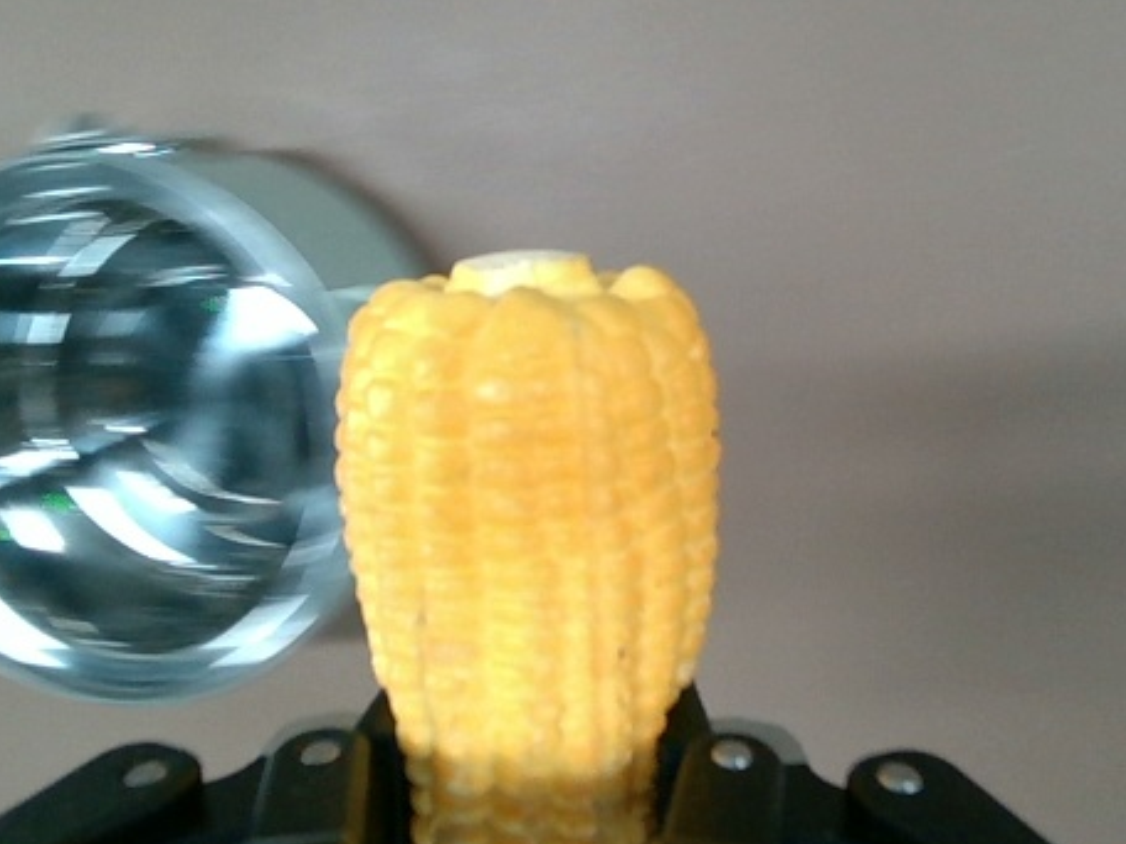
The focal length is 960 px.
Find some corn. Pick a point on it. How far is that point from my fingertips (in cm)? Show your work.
Where the fingertips would meet: pixel (555, 679), depth ≈ 16.4 cm
Corn: pixel (527, 401), depth ≈ 11.1 cm
Forward = object depth − fingertip depth = 11.1 − 16.4 = -5.3 cm
Right of the fingertips ≈ 0.0 cm
Down from the fingertips ≈ -5.2 cm
Total distance = √(forward² + right² + down²) = √((-5.3)² + 0.0² + (-5.2)²) = 7.4 cm
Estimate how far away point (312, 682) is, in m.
0.550
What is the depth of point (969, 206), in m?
0.458
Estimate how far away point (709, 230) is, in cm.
48.0
